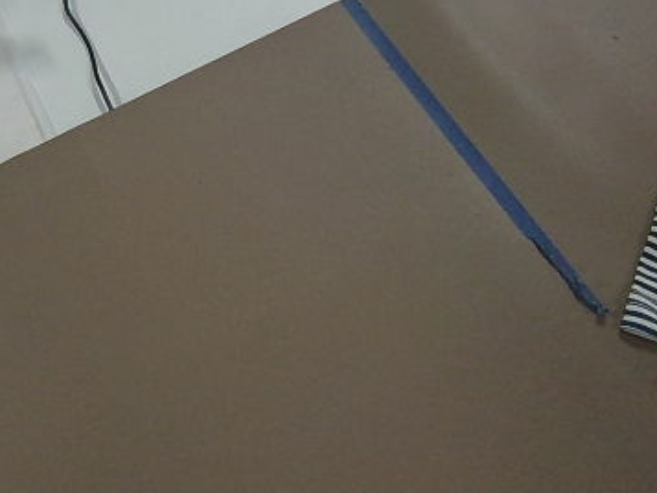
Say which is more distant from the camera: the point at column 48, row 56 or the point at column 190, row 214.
The point at column 48, row 56

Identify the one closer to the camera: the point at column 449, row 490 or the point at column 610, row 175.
The point at column 449, row 490

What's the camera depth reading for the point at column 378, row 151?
49.8 cm

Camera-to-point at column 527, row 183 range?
48.7 cm

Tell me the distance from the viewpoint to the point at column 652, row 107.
50.6 cm

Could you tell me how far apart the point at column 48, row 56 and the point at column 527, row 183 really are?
39.4 cm

